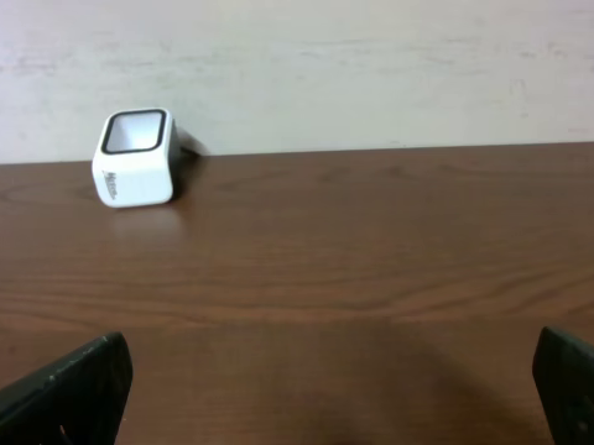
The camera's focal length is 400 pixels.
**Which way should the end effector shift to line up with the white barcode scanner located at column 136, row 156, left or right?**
Left, as far as I can tell.

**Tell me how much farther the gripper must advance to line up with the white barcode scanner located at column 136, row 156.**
About 384 mm.

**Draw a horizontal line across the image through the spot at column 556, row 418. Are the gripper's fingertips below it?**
No.

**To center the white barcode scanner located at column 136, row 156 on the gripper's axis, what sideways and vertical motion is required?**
Shift 225 mm to the left and 54 mm down.

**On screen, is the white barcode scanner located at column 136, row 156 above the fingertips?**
Yes.

